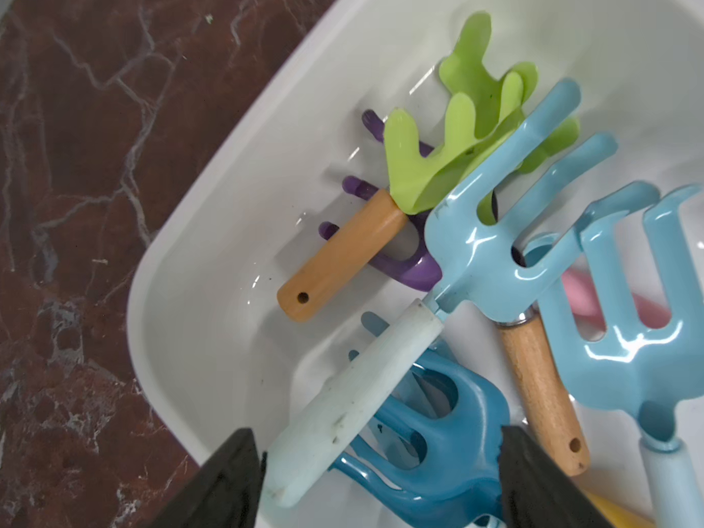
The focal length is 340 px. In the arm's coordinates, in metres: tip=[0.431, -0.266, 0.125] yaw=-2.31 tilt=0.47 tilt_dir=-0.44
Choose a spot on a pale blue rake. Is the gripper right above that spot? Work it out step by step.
Pale blue rake: pixel (399, 352)
Going straight down, the gripper lands at: (397, 369)
Gap right in the picture ≈ 0.001 m
Gap up in the picture ≈ 0.006 m
Picture right, in the arm's axes = (cos(yaw), sin(yaw)) = (cos(-2.31), sin(-2.31)) = (-0.674, -0.739)
Picture up, in the arm's axes = (-sin(yaw), cos(yaw)) = (0.739, -0.674)
Move = gap right × picture right + gap up × picture up = 0.001 × (-0.674, -0.739) + 0.006 × (0.739, -0.674) = (0.004, -0.005) m
Goal = tip + move = (0.431, -0.266) + (0.004, -0.005) = (0.435, -0.271) m
Length of the move = √(0.004² + (-0.005)²) = 0.006 m
Lined up (within 0.02 m)? 0.006 < 0.02, so yes
